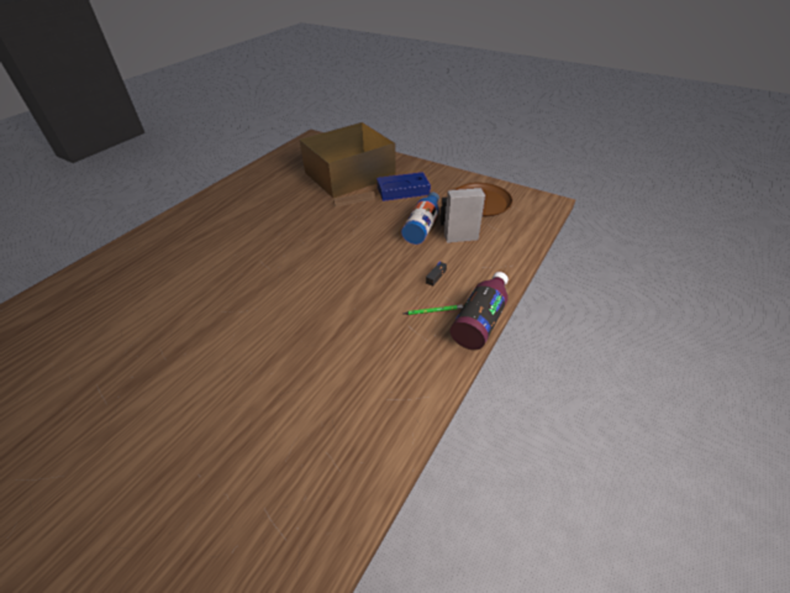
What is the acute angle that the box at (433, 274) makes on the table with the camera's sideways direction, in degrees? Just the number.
57
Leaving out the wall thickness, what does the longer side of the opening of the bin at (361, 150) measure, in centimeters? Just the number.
20.0
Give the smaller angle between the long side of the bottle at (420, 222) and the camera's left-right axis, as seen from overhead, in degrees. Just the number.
70
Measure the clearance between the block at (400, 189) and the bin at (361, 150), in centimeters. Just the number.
2.1
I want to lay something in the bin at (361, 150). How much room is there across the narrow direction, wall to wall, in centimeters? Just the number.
17.1
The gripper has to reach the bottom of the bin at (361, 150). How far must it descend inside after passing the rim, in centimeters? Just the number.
9.9
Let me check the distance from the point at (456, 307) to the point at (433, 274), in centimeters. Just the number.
9.1
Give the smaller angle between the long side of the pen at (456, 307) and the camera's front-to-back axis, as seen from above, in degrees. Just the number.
82
